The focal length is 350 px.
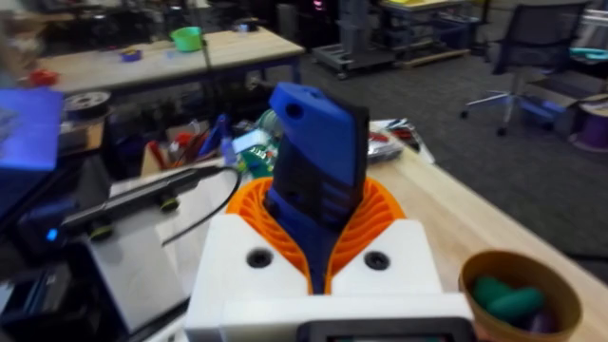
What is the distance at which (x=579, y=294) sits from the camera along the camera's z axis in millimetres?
557

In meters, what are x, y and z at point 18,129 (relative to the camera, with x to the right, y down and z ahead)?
(-0.815, -0.103, 0.977)

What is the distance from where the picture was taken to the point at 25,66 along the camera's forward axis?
2.201m

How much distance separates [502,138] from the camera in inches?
106.52

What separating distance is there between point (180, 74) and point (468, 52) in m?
3.636

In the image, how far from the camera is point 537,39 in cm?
244.6

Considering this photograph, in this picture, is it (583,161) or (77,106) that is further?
(583,161)

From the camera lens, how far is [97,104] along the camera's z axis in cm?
153.0

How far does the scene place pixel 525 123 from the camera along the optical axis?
290.6 cm

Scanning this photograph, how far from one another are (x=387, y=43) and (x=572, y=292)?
4401 millimetres

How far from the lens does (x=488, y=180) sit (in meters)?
2.258

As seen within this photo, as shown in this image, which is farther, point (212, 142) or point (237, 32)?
point (237, 32)

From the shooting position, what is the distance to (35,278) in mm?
389

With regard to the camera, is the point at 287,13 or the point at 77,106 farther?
the point at 287,13

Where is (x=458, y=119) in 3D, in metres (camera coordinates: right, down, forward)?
(1.301, -0.408, 3.009)

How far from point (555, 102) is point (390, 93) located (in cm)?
141.1

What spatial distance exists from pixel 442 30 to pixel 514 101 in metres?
1.860

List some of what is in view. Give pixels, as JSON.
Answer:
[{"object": "blue screwdriver", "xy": [318, 171]}]
